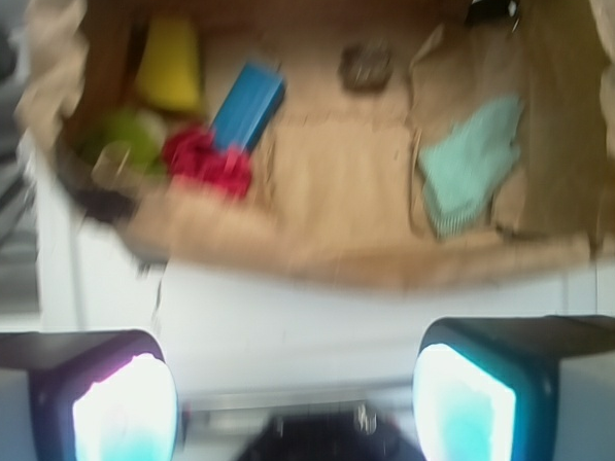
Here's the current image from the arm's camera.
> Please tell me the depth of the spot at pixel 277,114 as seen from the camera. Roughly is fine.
Maybe 0.26 m.
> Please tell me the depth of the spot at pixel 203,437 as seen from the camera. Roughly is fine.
Maybe 0.24 m.
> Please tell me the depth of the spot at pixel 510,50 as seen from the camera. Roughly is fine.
Maybe 0.24 m.
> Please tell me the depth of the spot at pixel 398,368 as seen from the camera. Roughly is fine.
Maybe 0.25 m.
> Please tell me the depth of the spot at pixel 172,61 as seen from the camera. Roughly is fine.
Maybe 0.22 m.
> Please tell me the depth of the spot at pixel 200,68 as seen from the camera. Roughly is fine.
Maybe 0.24 m.
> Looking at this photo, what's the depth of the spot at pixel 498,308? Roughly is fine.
Around 0.26 m.
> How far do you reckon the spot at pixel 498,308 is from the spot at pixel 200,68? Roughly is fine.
It's about 0.28 m.
